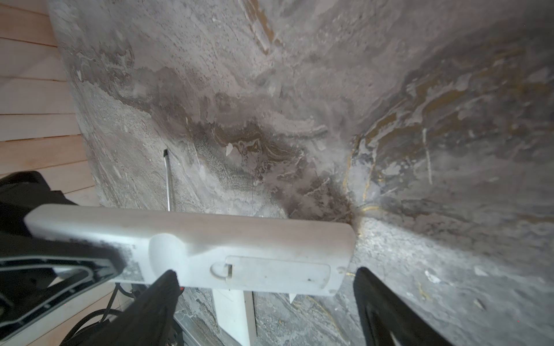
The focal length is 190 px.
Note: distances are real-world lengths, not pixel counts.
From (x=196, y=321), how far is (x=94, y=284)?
0.263m

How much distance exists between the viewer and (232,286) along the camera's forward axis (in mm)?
116

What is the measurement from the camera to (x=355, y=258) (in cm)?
12.8

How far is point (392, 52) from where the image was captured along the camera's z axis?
0.092 m

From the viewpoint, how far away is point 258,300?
0.662 ft

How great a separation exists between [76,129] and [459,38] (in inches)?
27.43

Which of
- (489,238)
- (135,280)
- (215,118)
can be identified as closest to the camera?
(489,238)

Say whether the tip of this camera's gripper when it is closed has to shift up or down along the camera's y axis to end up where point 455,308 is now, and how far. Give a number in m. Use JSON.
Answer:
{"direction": "down", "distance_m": 0.018}

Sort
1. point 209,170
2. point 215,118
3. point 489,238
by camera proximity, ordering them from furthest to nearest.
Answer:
point 209,170 → point 215,118 → point 489,238

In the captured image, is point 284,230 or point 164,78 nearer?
point 284,230

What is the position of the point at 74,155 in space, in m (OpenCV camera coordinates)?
(-0.492, -0.035, 0.500)

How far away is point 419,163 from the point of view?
0.316 feet

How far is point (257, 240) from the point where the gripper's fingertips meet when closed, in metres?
0.019

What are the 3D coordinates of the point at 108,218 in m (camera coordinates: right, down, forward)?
(-0.086, 0.025, 0.107)

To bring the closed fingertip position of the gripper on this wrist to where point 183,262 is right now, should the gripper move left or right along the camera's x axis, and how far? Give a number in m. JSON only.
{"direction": "left", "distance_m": 0.045}

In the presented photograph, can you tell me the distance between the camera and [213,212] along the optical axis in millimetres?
210

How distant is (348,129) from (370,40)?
41 millimetres

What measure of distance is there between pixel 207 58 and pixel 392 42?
0.435ft

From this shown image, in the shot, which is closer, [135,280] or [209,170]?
[135,280]

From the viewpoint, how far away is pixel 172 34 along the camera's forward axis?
0.590ft

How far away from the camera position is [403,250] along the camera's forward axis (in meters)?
0.110

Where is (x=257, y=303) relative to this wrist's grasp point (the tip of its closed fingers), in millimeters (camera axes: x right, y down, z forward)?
(-7, 82, 110)

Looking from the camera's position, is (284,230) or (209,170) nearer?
(284,230)

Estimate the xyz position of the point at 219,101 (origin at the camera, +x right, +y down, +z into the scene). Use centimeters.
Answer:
(-3.9, -5.5, 16.5)

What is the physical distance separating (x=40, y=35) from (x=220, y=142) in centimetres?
55.8

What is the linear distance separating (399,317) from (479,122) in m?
0.081

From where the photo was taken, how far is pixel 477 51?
0.254 ft
